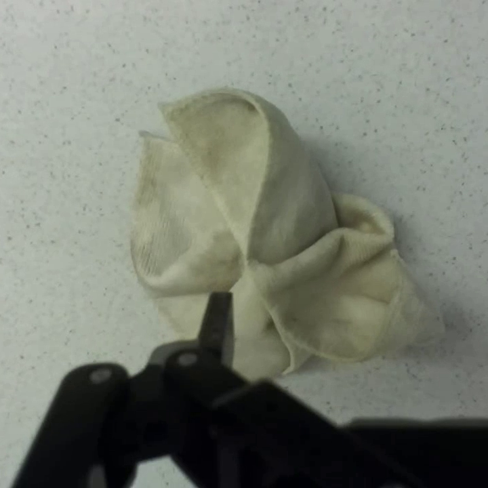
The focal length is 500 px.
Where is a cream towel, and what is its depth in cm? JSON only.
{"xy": [247, 231], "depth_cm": 23.0}
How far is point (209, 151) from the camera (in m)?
0.241
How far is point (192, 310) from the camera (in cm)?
31.9
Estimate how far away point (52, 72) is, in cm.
28.6
